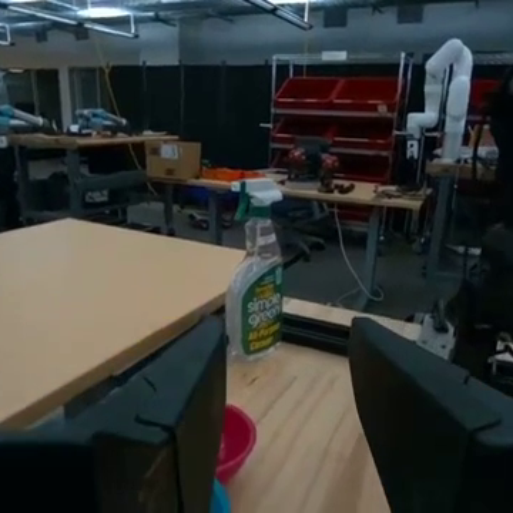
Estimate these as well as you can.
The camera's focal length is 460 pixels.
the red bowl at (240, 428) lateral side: left
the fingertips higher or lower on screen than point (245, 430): higher
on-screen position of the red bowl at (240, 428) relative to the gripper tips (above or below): below
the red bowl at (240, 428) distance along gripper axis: 323 millimeters
